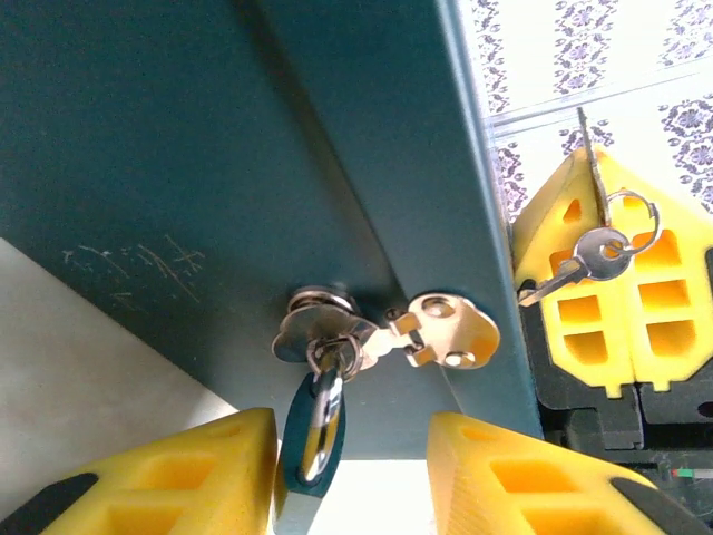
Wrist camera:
Q: Find the distance between the key at (603,254) and the camera.
A: 11.2 cm
Q: The hasp at (429,332) and the spot at (615,254): which one is nearer to the camera?
A: the hasp at (429,332)
Q: How far off is the tiny teal padlock at (313,433) from whoever took this picture?
A: 7.5 cm
Q: Guess how far the spot at (396,504) is from the lens.
A: 21.7 cm
Q: Give me the range from the camera to the spot at (658,472).
A: 12.4 cm
